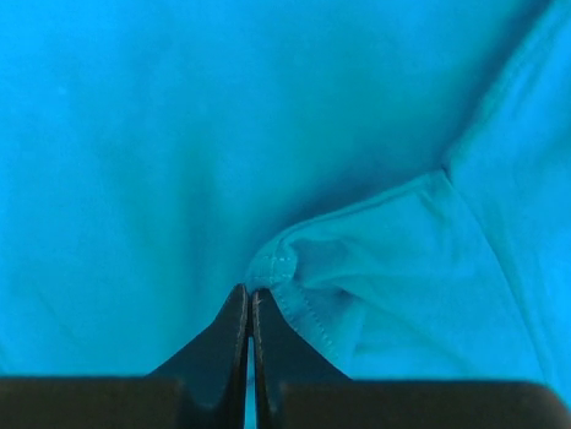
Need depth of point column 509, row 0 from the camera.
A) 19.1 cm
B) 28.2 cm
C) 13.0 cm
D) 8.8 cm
C
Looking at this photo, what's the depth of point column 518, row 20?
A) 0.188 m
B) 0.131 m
B
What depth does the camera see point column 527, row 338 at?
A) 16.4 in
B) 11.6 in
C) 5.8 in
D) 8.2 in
C
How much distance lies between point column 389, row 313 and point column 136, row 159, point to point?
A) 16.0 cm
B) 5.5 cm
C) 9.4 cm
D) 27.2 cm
C
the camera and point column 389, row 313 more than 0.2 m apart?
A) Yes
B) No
B
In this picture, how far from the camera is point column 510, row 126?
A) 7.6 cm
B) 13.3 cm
B
